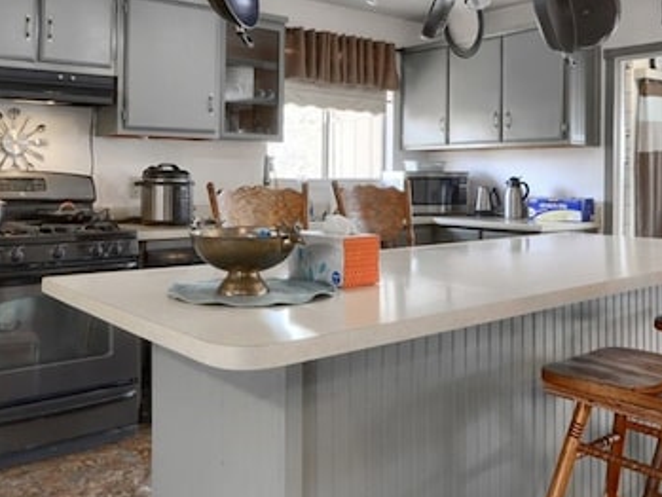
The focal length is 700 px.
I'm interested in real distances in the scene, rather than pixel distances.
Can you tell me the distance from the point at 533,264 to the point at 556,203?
2.61 metres

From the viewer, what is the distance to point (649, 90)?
4.75 m

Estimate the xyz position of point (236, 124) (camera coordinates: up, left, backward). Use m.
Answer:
(0.73, 0.56, -4.05)

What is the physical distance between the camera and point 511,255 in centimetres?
236

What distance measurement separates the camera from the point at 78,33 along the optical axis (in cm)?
334

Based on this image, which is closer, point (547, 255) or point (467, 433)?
point (467, 433)

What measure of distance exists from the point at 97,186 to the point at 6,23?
3.22ft

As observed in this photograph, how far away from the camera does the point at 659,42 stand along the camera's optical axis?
3978 millimetres

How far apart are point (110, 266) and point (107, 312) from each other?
1920 mm

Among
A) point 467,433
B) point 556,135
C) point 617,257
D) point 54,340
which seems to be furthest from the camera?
point 556,135

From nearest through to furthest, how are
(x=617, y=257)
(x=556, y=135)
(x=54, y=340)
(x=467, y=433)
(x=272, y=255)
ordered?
1. (x=272, y=255)
2. (x=467, y=433)
3. (x=617, y=257)
4. (x=54, y=340)
5. (x=556, y=135)

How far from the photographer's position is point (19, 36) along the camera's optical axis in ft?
10.4

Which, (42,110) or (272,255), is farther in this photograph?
(42,110)

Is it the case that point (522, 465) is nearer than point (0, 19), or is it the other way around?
point (522, 465)

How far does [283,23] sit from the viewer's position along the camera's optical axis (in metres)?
4.04

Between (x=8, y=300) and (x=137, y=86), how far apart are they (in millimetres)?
1264

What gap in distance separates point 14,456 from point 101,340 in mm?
580

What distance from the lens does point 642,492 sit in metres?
2.52

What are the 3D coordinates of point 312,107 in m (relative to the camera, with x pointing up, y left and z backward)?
(0.97, 0.13, -4.69)

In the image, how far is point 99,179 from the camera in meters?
3.79

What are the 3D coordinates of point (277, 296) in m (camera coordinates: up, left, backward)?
(-0.10, 0.11, -1.48)

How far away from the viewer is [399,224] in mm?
2951

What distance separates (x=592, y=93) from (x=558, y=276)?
2789mm
